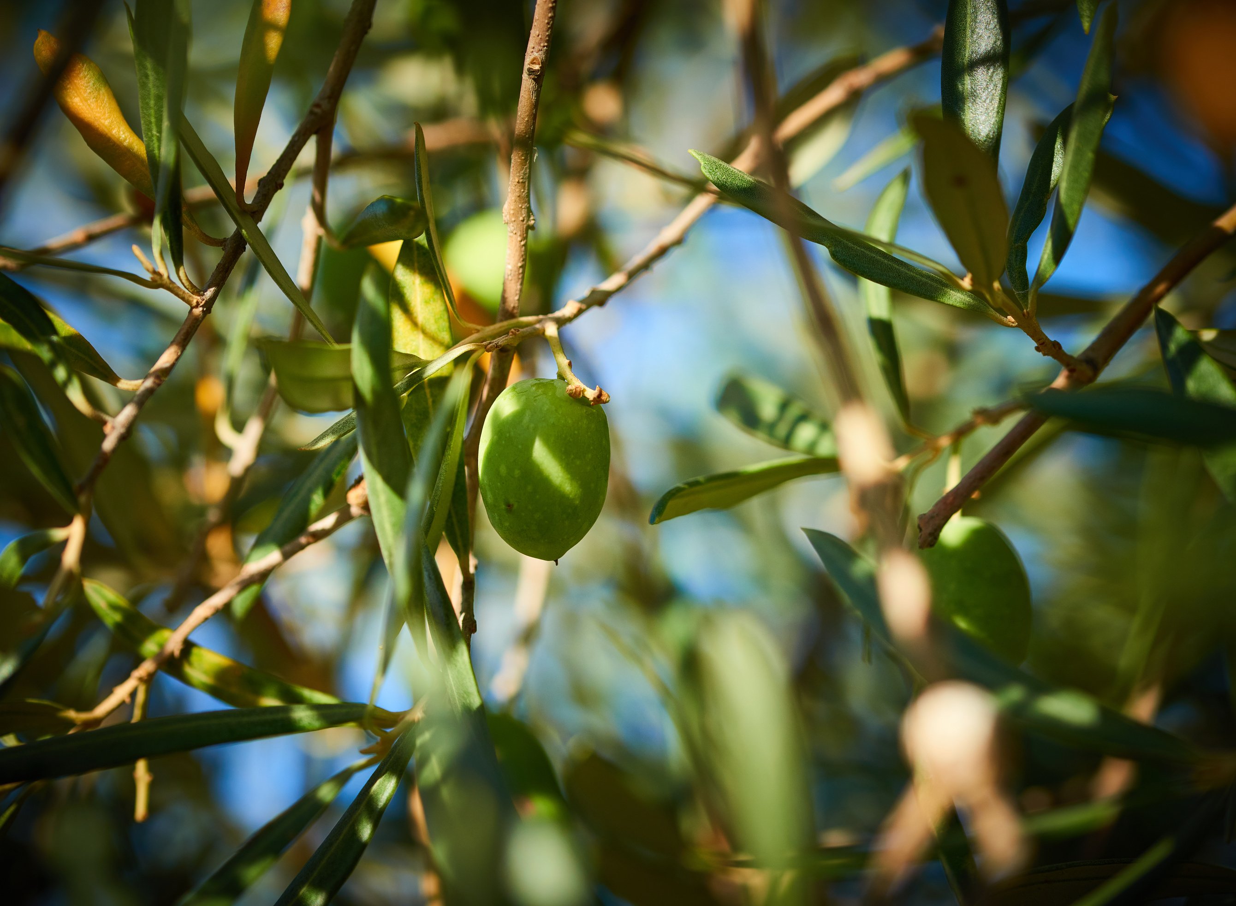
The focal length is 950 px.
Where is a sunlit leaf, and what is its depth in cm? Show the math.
Position in the image: (834, 238)
Opposite edges: (693, 153), (990, 311)
Size in pixels = √((990 - 693)² + (311 - 153)²) = 336 px
Real size ≈ 4.2 cm
Distance = focal length · real size / size in pixels = 950 · 4.2 / 336 = 11.9 cm
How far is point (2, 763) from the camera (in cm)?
10.0
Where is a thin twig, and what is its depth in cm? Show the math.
Position in the image: (215, 606)
Opposite edges: (79, 722), (351, 505)
Size in pixels = √((351 - 79)² + (722 - 505)²) = 348 px
Real size ≈ 4.8 cm
Distance = focal length · real size / size in pixels = 950 · 4.8 / 348 = 13.1 cm
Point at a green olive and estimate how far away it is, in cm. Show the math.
Position in the image: (543, 467)
Opposite edges: (543, 378), (544, 559)
Size in pixels = √((544 - 543)² + (559 - 378)²) = 181 px
Real size ≈ 2.3 cm
Distance = focal length · real size / size in pixels = 950 · 2.3 / 181 = 12.1 cm
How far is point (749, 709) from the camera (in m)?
0.095
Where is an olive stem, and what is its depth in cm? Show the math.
Position in the image: (567, 373)
Opposite edges: (544, 328), (595, 404)
Size in pixels = √((595 - 544)² + (404 - 328)²) = 92 px
Real size ≈ 1.2 cm
Distance = focal length · real size / size in pixels = 950 · 1.2 / 92 = 12.4 cm
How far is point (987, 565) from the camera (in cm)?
13.3
